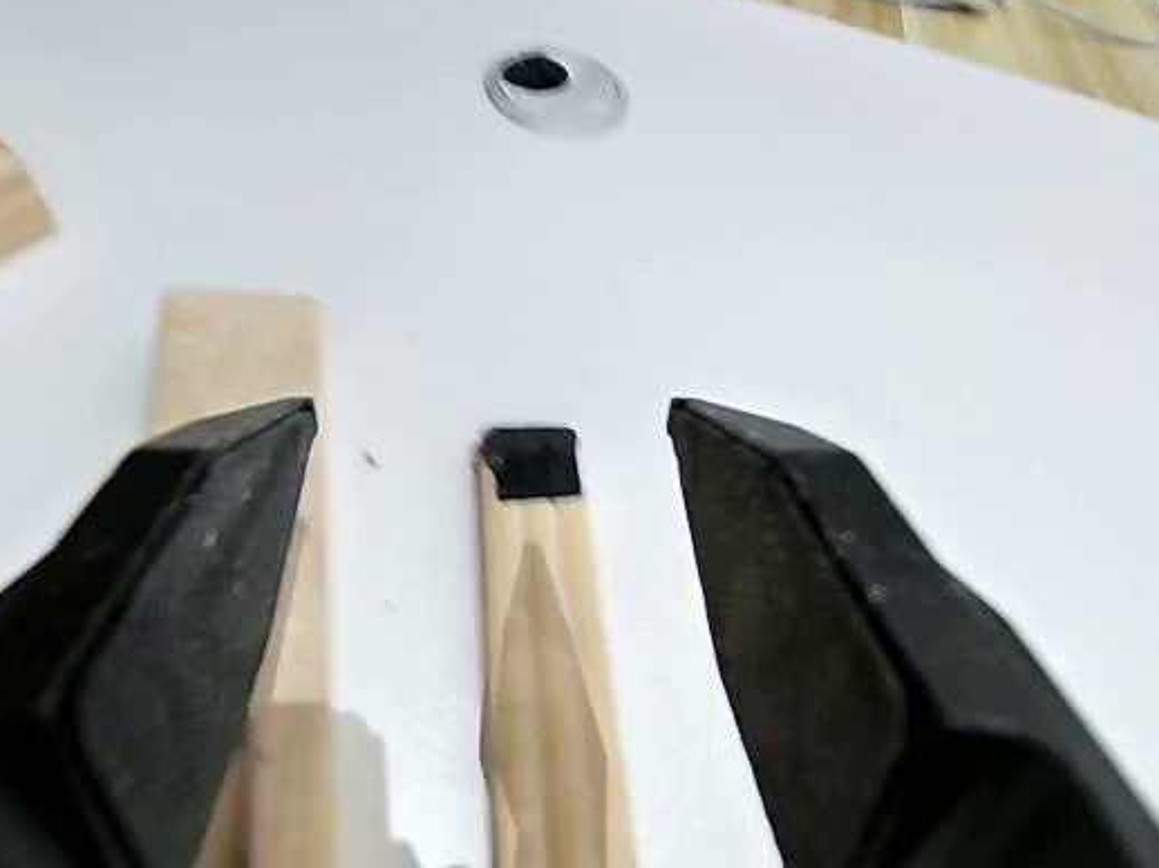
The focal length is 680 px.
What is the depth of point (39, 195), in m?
0.190
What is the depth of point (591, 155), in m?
0.248
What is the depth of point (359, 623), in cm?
14.6
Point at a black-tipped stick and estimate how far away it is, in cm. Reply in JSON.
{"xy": [549, 645], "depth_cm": 14.5}
